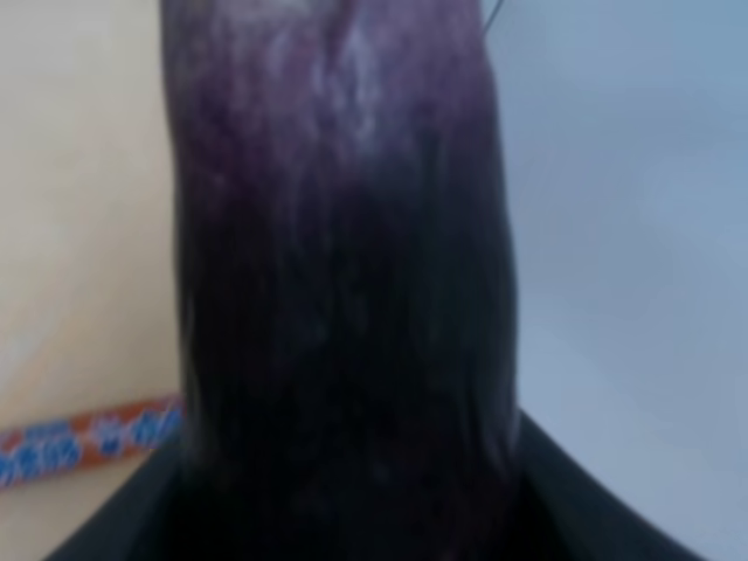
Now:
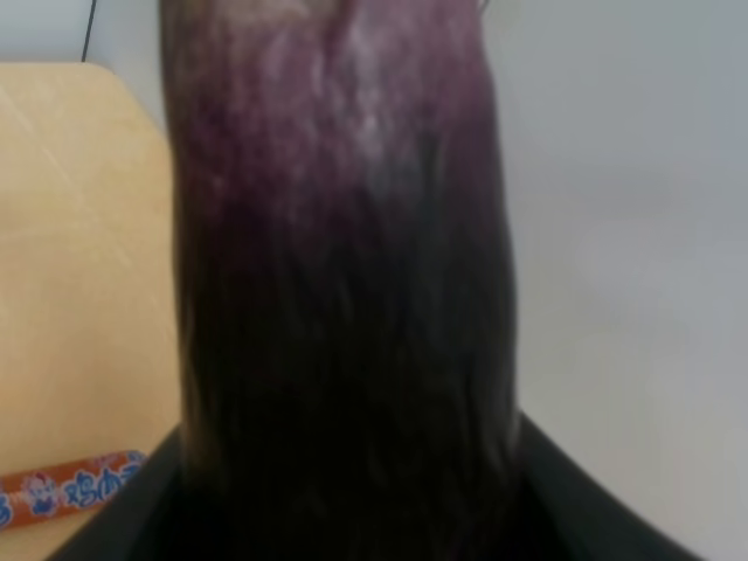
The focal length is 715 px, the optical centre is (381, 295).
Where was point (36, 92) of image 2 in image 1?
[88, 26]
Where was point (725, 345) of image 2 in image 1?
out of view
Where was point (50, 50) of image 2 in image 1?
out of view
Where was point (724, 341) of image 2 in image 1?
out of view
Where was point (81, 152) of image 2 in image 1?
[135, 87]
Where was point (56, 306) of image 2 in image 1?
[120, 244]
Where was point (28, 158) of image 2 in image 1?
[83, 94]
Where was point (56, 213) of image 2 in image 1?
[114, 150]
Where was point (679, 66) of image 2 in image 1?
out of view
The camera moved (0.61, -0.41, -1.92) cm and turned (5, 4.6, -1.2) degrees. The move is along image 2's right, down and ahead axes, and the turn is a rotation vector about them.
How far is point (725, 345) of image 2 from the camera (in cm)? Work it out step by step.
Match in image 1: out of view, so can't triangulate
Estimated depth ≈ 38.1 cm
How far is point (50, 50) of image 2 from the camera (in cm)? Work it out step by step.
Match in image 1: out of view, so can't triangulate
Estimated depth ≈ 70.6 cm
